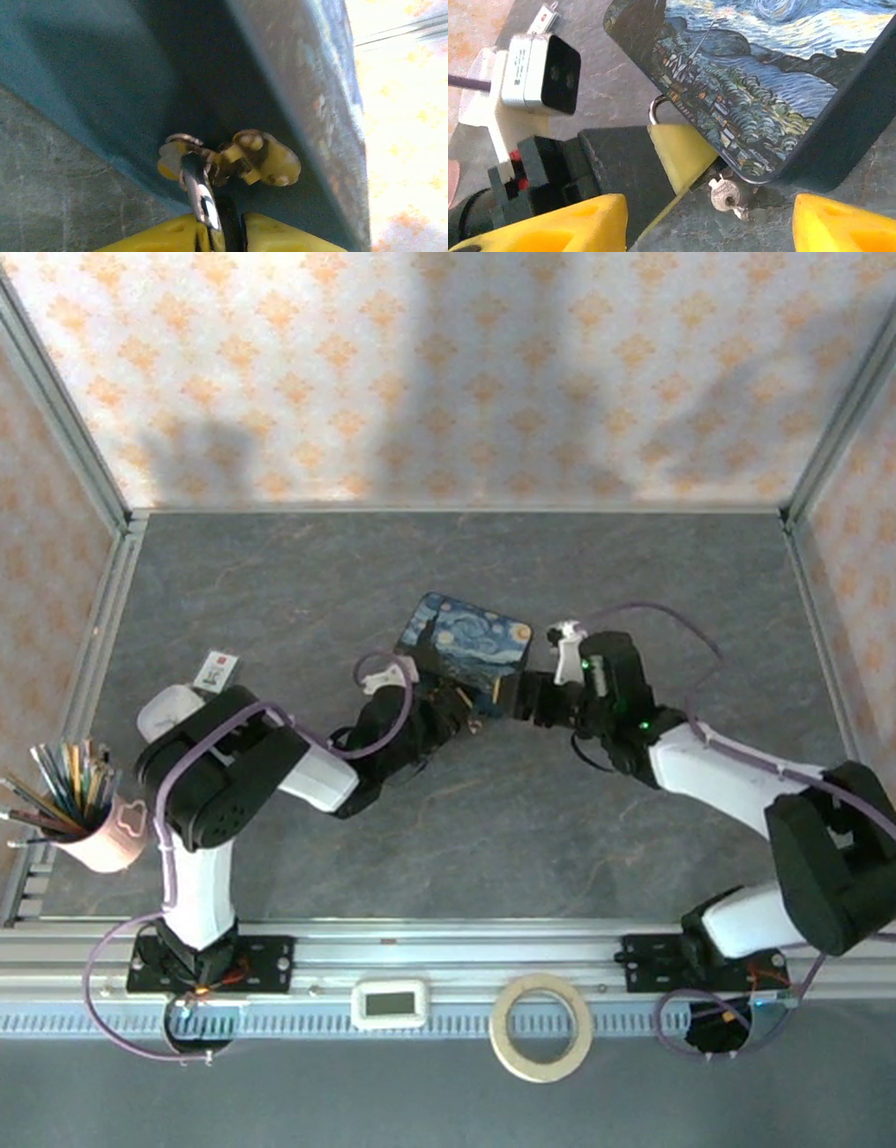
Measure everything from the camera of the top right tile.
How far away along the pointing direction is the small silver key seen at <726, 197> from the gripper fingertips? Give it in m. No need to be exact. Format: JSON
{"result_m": 0.07}
